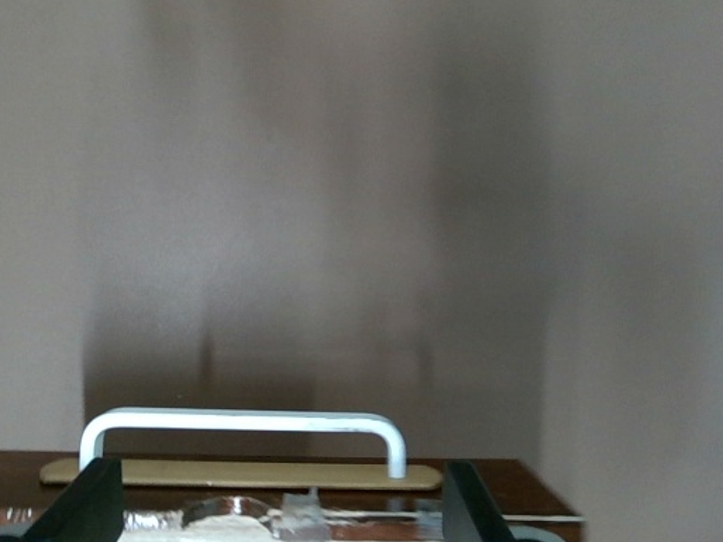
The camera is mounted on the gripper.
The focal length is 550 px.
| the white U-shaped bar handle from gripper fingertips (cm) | 15 |
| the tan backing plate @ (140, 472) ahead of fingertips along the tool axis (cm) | 10 |
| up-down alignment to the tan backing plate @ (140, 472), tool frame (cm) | 5 down |
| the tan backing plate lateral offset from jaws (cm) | 8 left |
